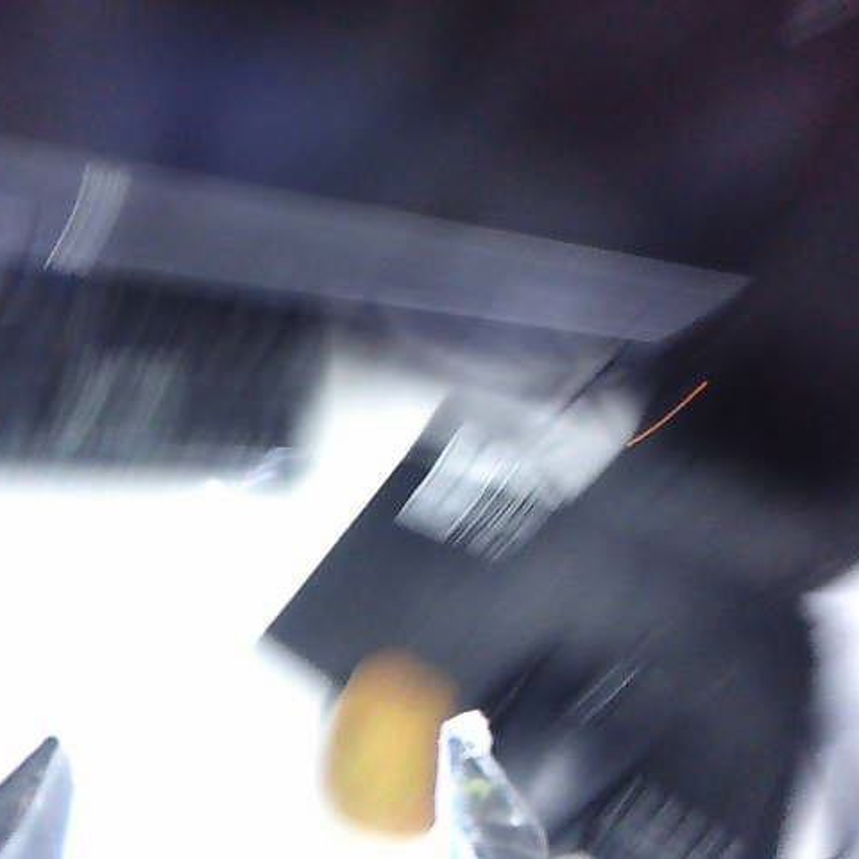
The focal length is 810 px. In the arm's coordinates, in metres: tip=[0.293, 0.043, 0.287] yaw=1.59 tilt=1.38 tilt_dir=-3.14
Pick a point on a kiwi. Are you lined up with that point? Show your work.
Kiwi: at (382, 743)
Spot straight below the gripper: below the image
Offset right in the image: about 0.045 m
Offset up in the image: about 0.105 m
Image right, in the arm's axes = (cos(yaw), sin(yaw)) = (cos(1.59), sin(1.59)) = (-0.019, 1.000)
Image up, in the arm's axes = (-sin(yaw), cos(yaw)) = (-1.000, -0.019)
Move = offset right * image right + offset up * image up = 0.045 * (-0.019, 1.000) + 0.105 * (-1.000, -0.019) = (-0.106, 0.043) m
Target = tip + move = (0.293, 0.043) + (-0.106, 0.043) = (0.187, 0.086) m
Length of the move = sqrt((-0.106)^2 + 0.043^2) = 0.114 m
Lined up (within 0.02 m)? 0.114 >= 0.02, so no
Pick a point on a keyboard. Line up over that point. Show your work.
Keyboard: at (17, 385)
Spot straight below the gripper: below the image
Offset right in the image: about -0.154 m
Offset up in the image: about 0.301 m
Image right, in the arm's axes = (cos(yaw), sin(yaw)) = (cos(1.59), sin(1.59)) = (-0.019, 1.000)
Image up, in the arm's axes = (-sin(yaw), cos(yaw)) = (-1.000, -0.019)
Move = offset right * image right + offset up * image up = -0.154 * (-0.019, 1.000) + 0.301 * (-1.000, -0.019) = (-0.298, -0.160) m
Target = tip + move = (0.293, 0.043) + (-0.298, -0.160) = (-0.005, -0.117) m
Length of the move = sqrt((-0.298)^2 + (-0.160)^2) = 0.338 m
Already lined up (within 0.02 m)? 0.338 >= 0.02, so no
